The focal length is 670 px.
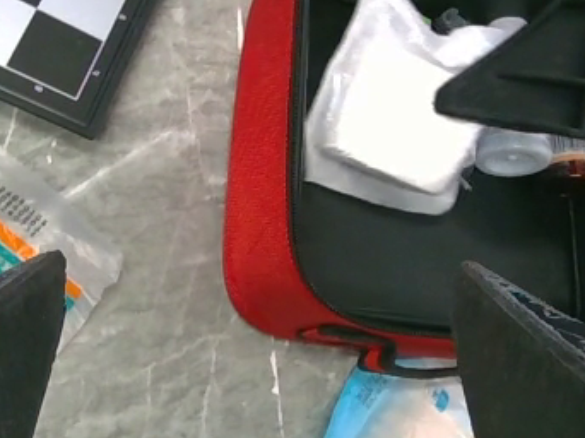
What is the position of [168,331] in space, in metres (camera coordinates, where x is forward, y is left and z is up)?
(0.337, 0.062, -0.056)

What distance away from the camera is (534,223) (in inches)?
17.64

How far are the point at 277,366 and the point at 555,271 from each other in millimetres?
208

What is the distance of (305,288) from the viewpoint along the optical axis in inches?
11.15

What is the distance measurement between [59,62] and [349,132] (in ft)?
0.503

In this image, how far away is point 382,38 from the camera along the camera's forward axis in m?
0.371

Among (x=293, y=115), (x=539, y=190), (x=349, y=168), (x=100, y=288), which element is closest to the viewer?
(x=293, y=115)

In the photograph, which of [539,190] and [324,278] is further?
[539,190]

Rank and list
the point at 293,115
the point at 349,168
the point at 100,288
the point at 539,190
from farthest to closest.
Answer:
the point at 539,190 → the point at 349,168 → the point at 100,288 → the point at 293,115

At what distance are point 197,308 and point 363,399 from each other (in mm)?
103

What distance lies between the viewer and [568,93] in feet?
0.956

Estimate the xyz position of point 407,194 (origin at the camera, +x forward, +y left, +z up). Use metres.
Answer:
(0.386, -0.066, 0.014)

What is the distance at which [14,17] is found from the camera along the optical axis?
0.317 meters

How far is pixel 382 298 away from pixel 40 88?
0.707ft

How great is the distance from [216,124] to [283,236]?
0.372 ft

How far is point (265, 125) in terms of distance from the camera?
1.042ft

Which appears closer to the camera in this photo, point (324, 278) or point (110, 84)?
point (110, 84)

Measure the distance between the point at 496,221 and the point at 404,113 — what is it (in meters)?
0.112

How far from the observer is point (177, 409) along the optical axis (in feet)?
1.082

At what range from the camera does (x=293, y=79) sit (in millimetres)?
300

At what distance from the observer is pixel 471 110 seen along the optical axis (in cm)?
31.7

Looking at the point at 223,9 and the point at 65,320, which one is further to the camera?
the point at 223,9

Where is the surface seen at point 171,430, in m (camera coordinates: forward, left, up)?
(0.326, 0.058, -0.102)
